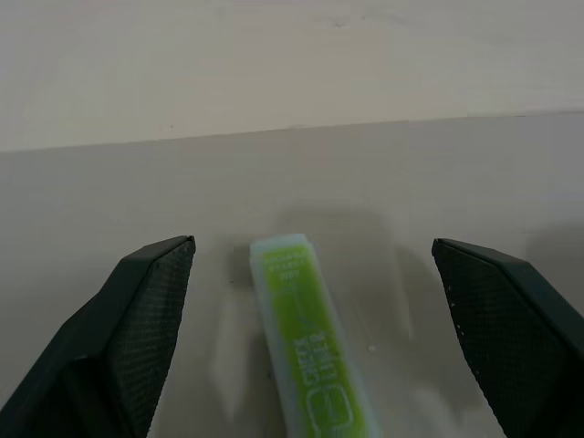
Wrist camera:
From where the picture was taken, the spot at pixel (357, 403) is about eighty-one millimetres away.
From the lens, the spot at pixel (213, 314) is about one hundred five millimetres away.
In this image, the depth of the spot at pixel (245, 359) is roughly ninety-nine millimetres.
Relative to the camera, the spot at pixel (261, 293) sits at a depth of ninety-eight millimetres.
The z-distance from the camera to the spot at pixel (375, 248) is one hundred nineteen millimetres.
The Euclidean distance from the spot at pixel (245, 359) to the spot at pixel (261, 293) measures nineteen millimetres.
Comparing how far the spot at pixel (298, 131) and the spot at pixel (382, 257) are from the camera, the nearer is the spot at pixel (382, 257).
